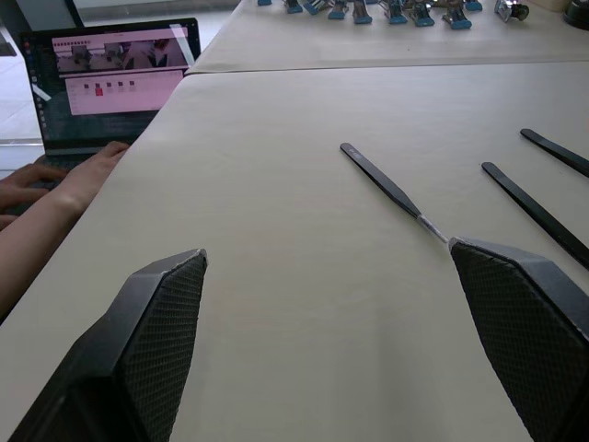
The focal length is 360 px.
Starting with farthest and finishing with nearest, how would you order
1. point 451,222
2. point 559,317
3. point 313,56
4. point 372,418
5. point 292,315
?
point 313,56 > point 451,222 > point 292,315 > point 372,418 > point 559,317

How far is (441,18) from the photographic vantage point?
0.429 m

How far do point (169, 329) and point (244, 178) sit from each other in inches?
5.97

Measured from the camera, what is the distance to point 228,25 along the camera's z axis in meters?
0.465

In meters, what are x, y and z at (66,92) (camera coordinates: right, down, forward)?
(-0.367, -0.207, 0.577)

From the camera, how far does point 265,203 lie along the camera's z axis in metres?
0.199

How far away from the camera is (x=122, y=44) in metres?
0.560

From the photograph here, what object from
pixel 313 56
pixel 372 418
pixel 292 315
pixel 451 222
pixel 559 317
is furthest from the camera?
pixel 313 56

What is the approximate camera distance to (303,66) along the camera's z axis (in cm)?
34.3

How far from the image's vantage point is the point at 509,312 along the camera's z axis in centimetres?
7.4

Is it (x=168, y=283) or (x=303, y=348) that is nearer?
(x=168, y=283)

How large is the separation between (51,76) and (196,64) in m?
0.352

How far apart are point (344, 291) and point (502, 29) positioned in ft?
1.294

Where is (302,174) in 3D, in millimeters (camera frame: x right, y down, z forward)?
(5, -27, 216)

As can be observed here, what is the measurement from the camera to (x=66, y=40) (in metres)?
0.550

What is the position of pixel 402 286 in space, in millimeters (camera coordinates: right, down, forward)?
(46, 28, 152)

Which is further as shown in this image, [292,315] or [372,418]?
[292,315]

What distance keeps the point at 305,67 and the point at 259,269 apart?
24.5 centimetres

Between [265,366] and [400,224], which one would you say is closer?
[265,366]

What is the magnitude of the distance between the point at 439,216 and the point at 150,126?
22.1cm

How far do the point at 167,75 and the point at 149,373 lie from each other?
609 millimetres

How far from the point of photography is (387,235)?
0.177 m

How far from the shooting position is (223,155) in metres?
0.237
